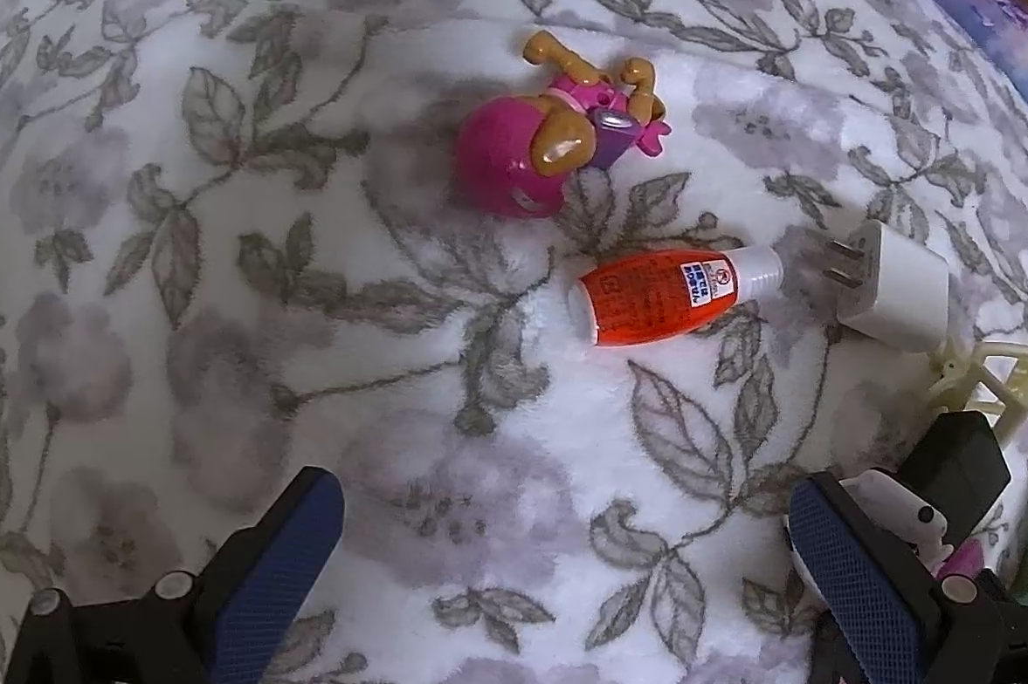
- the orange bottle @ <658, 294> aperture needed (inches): 1.1
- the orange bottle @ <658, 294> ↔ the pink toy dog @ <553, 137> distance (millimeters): 56
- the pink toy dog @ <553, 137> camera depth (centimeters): 14.7
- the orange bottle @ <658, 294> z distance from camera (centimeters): 16.0
